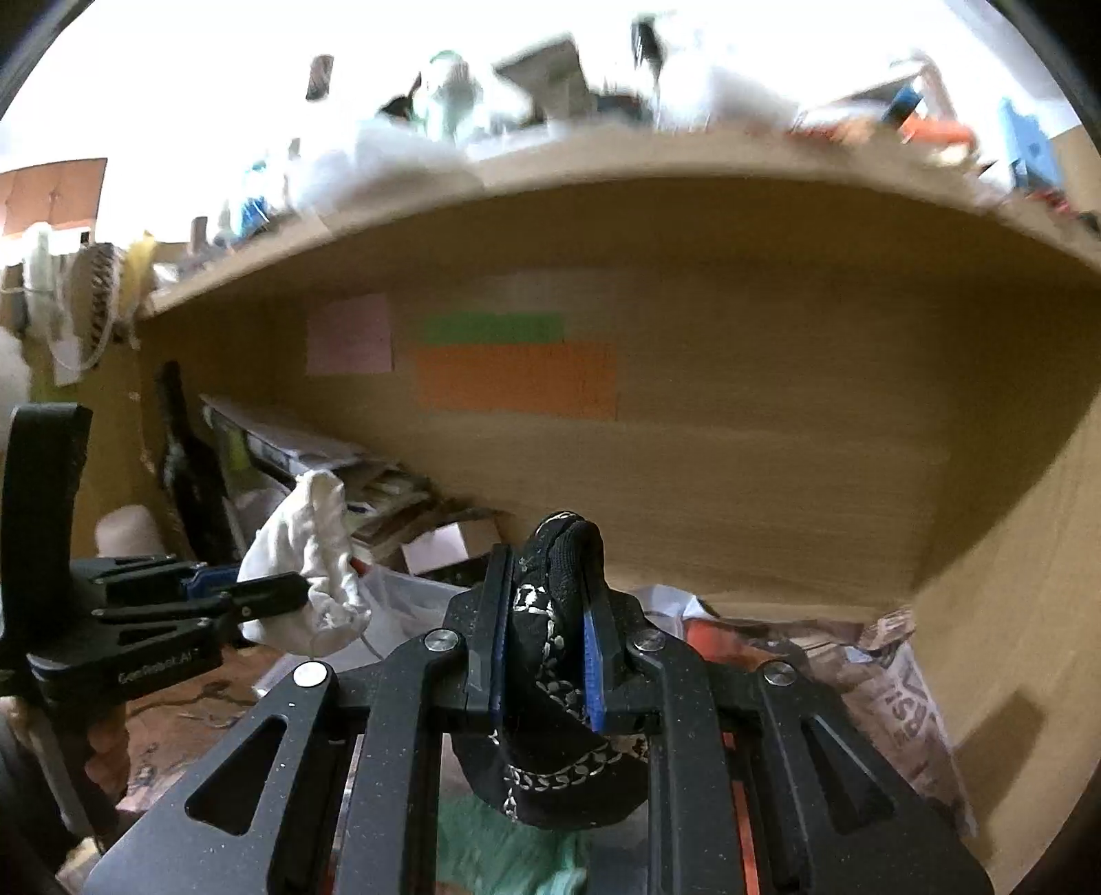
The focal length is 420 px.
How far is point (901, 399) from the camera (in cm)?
25.1
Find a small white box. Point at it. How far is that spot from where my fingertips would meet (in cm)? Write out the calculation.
Where the fingertips would meet: at (545, 572), depth: about 12.9 cm
Small white box: at (449, 545), depth: about 37.2 cm
Forward = object depth - fingertip depth = 37.2 - 12.9 = 24.3 cm
Right of the fingertips: about -8.5 cm
Down from the fingertips: about 4.5 cm
Straight-line distance = sqrt(forward^2 + right^2 + down^2) = sqrt(24.3^2 + (-8.5)^2 + 4.5^2) = 26.1 cm
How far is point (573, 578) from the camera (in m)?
0.101
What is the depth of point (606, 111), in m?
0.110
